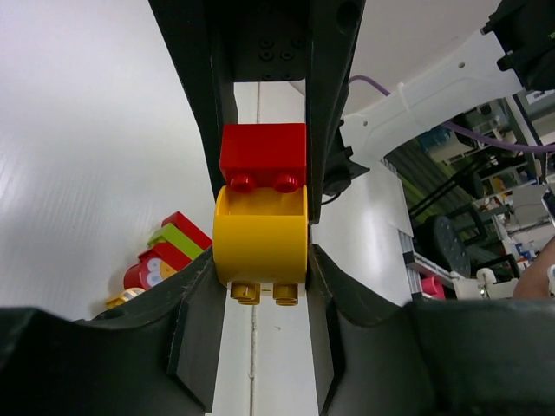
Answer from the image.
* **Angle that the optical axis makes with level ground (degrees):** 37 degrees
